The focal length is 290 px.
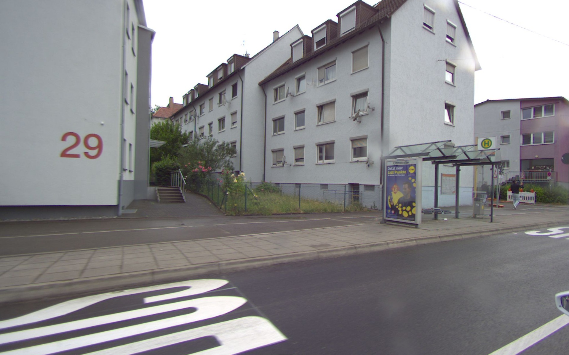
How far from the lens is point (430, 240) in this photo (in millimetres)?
7605

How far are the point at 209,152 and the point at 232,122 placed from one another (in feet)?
19.6

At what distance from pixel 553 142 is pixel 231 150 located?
105ft

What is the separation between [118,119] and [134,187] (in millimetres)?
5264

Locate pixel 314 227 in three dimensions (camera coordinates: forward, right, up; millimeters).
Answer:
(8708, 822, -1368)

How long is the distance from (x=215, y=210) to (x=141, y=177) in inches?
229

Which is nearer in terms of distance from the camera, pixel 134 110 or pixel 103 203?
pixel 103 203

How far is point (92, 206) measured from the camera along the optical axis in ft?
36.5

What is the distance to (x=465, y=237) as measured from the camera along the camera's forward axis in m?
8.12

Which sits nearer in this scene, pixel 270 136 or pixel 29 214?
pixel 29 214

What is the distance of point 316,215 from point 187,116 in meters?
31.7

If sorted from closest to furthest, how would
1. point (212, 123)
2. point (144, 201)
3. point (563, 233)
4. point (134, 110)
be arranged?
point (563, 233), point (144, 201), point (134, 110), point (212, 123)

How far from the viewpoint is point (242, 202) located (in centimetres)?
1313

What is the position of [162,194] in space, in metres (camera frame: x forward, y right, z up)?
(15.60, -6.64, -0.78)

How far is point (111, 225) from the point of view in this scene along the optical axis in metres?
9.12

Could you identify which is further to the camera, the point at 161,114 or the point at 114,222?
the point at 161,114

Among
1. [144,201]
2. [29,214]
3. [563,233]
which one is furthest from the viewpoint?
[144,201]

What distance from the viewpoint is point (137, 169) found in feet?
52.1

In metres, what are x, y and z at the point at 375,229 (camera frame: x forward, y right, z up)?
(8.33, 2.55, -1.37)

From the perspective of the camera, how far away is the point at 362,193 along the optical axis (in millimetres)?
17034

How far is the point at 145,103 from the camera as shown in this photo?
52.8 feet

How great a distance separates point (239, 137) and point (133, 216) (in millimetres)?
16224

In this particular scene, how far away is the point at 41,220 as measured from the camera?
10214mm
